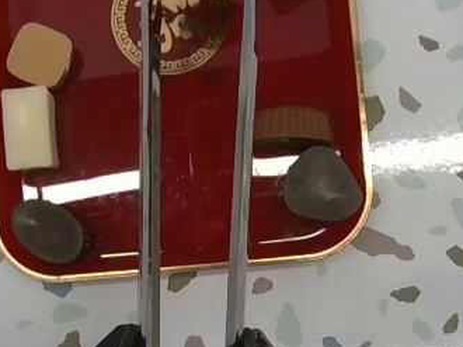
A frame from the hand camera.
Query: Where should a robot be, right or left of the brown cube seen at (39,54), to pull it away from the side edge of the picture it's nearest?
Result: right
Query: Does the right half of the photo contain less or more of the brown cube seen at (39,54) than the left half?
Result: less
